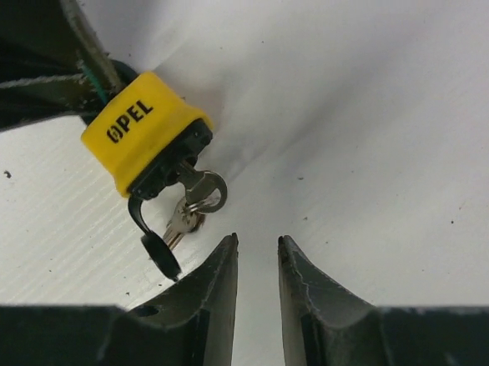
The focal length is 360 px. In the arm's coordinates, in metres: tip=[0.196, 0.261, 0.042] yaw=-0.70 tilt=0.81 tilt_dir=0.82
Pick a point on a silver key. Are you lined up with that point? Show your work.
Silver key: pixel (185, 223)
Going straight down, the gripper lands at: (254, 228)
Gap right in the image ≈ -0.034 m
Gap up in the image ≈ 0.004 m
Image right, in the arm's axes = (cos(yaw), sin(yaw)) = (cos(-0.70), sin(-0.70)) = (0.765, -0.644)
Image up, in the arm's axes = (-sin(yaw), cos(yaw)) = (0.644, 0.765)
Move = gap right × image right + gap up × image up = -0.034 × (0.765, -0.644) + 0.004 × (0.644, 0.765) = (-0.023, 0.025) m
New position = tip + move = (0.196, 0.261) + (-0.023, 0.025) = (0.173, 0.286) m
Distance to move = √((-0.023)² + 0.025²) = 0.034 m
Lined up (within 0.02 m)? 0.034 ≥ 0.02, so no
